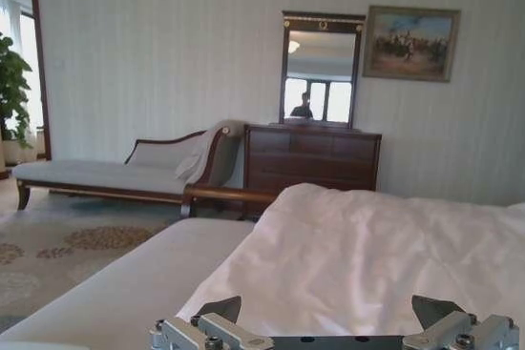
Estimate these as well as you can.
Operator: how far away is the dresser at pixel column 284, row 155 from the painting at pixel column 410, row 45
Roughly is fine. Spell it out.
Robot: one hundred fifty-four centimetres
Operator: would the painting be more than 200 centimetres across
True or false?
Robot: false
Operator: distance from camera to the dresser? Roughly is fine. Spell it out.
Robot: three hundred twenty-two centimetres
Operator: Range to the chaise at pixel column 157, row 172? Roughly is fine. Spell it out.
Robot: three hundred thirty-four centimetres
